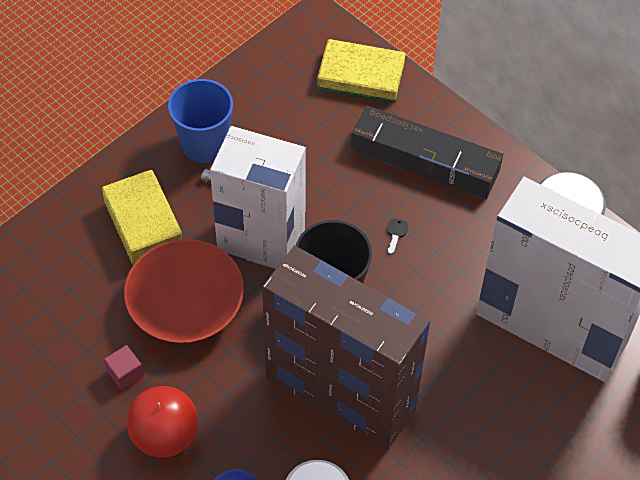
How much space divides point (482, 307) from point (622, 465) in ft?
0.756

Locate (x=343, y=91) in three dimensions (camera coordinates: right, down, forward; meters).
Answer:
(0.029, -0.186, 1.771)

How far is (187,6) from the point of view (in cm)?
269.6

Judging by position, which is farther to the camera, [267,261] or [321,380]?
[267,261]

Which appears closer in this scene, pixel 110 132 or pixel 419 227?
pixel 419 227

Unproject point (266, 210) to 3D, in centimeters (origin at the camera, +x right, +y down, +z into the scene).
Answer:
(-5.8, -3.2, 153.9)

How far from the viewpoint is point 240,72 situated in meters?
1.793

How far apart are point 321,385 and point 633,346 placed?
1.202 feet

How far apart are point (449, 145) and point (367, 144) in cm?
9.9

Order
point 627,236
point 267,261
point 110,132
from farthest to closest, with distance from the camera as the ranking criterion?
point 110,132 → point 267,261 → point 627,236

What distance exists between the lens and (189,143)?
5.505 ft

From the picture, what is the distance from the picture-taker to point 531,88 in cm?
218.1

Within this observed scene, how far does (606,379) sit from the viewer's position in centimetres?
156.0

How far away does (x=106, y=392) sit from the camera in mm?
1553

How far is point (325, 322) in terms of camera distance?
4.507 ft

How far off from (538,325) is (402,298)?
6.40 inches

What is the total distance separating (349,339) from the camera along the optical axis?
1.371m
